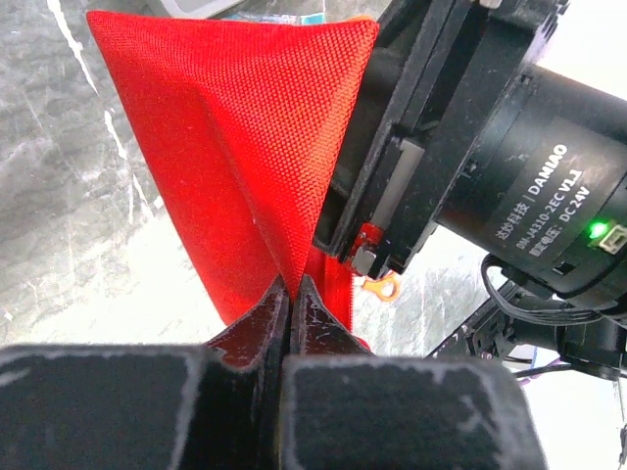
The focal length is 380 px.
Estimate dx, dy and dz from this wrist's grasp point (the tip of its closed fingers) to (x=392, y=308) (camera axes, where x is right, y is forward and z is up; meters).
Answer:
(0.079, 0.237, -0.053)

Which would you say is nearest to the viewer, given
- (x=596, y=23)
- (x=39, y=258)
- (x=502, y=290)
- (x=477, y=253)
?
(x=39, y=258)

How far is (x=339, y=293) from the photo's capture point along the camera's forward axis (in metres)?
0.177

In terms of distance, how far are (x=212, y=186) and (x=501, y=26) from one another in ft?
0.361

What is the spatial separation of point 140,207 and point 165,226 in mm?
20

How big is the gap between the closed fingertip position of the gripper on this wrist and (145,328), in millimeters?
158

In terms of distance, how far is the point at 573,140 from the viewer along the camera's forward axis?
0.094 meters

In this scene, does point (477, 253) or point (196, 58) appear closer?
point (196, 58)

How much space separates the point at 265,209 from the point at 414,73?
0.060m

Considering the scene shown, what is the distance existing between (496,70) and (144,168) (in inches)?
8.81

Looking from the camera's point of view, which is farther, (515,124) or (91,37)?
(91,37)

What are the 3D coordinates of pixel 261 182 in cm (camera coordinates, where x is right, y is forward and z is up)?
(-1.7, 12.5, 1.8)

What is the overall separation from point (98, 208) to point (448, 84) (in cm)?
21.7

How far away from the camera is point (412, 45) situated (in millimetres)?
108

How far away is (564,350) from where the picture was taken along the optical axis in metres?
0.432

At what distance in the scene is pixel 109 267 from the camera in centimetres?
23.9

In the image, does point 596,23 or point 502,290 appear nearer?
point 502,290

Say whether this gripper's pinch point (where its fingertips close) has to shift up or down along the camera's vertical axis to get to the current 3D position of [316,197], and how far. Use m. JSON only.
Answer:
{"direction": "up", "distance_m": 0.031}

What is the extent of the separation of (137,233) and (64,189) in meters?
0.048

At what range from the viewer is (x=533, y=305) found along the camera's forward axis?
18.83 inches

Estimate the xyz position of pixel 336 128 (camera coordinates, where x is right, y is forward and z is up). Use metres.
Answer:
(0.007, 0.113, 0.032)

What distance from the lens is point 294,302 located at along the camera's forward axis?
115 mm

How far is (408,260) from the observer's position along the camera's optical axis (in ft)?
0.385

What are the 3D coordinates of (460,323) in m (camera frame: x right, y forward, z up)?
(0.178, 0.458, -0.103)

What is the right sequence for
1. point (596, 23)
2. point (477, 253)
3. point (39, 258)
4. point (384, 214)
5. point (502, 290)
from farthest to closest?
1. point (596, 23)
2. point (502, 290)
3. point (477, 253)
4. point (39, 258)
5. point (384, 214)

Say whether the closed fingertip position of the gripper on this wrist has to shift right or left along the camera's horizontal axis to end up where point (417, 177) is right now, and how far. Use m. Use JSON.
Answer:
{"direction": "right", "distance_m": 0.027}

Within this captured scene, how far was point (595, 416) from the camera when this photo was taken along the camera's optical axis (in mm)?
706
